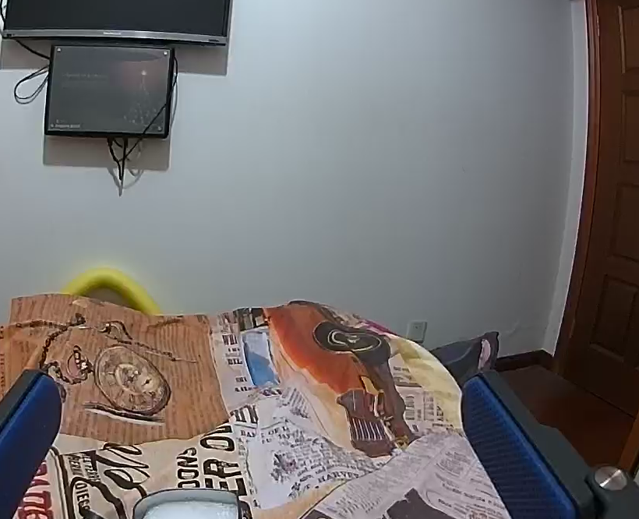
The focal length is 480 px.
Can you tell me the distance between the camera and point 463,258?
1.991m

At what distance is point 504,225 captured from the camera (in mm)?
2043

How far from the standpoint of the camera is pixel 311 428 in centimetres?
61.5

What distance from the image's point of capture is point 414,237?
6.155 ft

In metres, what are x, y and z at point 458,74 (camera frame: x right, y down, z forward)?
(0.584, -0.742, 1.799)

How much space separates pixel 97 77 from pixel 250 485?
127.5 cm

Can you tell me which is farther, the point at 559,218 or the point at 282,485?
the point at 559,218

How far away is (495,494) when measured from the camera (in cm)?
46.7

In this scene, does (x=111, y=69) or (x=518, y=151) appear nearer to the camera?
(x=111, y=69)

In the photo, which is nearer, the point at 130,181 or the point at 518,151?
the point at 130,181

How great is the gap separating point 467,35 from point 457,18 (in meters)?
0.086

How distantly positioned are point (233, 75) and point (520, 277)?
5.158ft

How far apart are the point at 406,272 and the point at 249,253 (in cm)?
64.4

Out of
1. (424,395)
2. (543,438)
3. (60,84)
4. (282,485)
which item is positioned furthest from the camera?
(60,84)

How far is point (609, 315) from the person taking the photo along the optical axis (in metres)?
1.916

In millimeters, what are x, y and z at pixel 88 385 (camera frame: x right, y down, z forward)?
(-340, 193, 639)

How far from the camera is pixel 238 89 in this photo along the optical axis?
4.939 ft

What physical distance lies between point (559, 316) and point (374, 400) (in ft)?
6.021

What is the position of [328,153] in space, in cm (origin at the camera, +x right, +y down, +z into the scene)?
(3.5, -37.2, 166.8)

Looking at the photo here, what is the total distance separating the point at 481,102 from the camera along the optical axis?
6.124 feet

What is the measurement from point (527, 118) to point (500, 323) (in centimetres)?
95.7

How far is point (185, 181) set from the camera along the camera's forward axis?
59.45 inches

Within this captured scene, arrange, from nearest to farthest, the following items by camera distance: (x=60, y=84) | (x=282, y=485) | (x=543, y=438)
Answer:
(x=543, y=438), (x=282, y=485), (x=60, y=84)
